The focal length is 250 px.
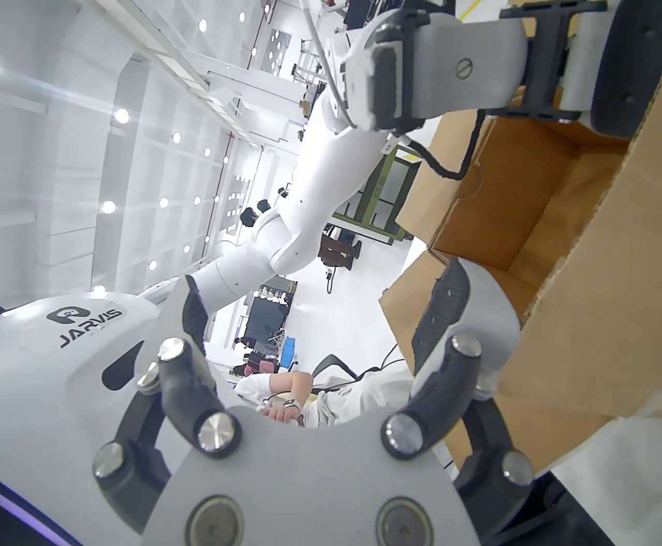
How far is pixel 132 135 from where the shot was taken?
4024mm

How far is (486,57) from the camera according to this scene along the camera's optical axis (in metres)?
0.103

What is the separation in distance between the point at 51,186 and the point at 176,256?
2.976 m

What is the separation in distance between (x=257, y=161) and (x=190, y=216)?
7.421 feet

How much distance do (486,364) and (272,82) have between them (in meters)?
6.930

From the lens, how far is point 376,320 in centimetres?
221.0

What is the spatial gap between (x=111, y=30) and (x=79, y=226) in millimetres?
2881

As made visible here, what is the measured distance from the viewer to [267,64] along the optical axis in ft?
19.363

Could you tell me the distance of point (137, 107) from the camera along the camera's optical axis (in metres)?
3.944

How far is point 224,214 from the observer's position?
6684 millimetres

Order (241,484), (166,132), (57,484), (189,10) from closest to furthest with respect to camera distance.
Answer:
(241,484) < (57,484) < (189,10) < (166,132)

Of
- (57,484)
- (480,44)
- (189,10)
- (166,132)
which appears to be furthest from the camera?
(166,132)

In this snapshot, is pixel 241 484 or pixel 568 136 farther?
pixel 568 136

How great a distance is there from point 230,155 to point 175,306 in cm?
746.9

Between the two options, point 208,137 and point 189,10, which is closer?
point 189,10

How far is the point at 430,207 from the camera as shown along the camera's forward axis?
41.8cm

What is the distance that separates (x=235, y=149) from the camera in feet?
21.407

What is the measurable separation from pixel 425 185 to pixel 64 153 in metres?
4.783

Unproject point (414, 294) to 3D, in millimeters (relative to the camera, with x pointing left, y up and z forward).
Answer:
(-145, -41, 371)

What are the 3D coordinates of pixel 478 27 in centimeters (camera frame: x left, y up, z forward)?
(-7.2, 10.8, 9.9)

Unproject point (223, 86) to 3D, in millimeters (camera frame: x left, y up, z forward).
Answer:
(2075, 4003, 5253)

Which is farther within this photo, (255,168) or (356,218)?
(255,168)

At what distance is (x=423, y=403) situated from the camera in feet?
0.200
